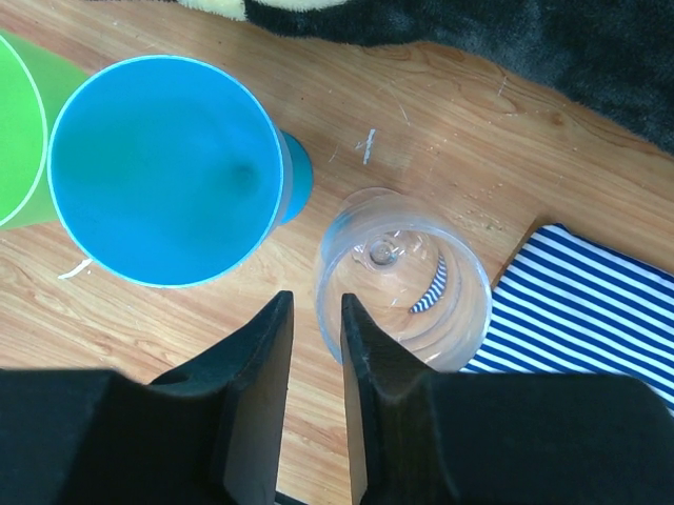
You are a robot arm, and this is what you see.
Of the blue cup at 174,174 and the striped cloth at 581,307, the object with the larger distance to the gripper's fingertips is the striped cloth.
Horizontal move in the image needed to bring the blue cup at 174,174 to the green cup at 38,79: left.
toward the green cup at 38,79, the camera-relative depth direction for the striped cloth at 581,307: closer
